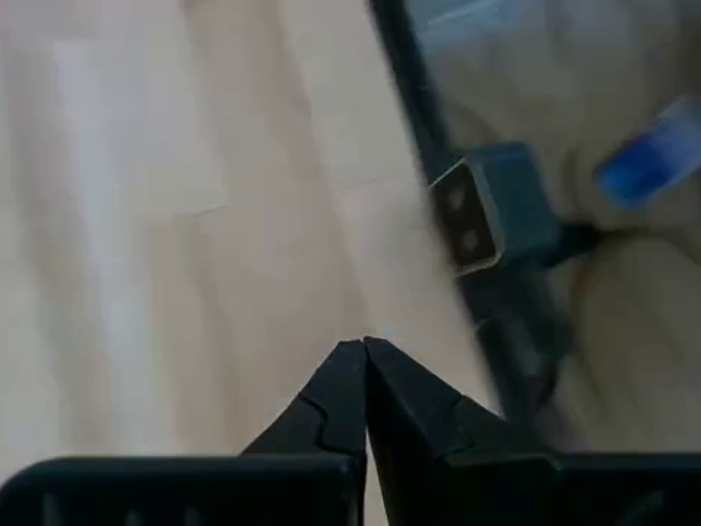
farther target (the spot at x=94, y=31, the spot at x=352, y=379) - The spot at x=94, y=31
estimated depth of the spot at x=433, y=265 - 22.5 centimeters
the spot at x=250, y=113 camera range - 22.7 centimeters
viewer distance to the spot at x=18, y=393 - 19.3 centimeters
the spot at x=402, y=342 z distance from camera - 21.7 centimeters
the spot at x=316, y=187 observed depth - 22.4 centimeters
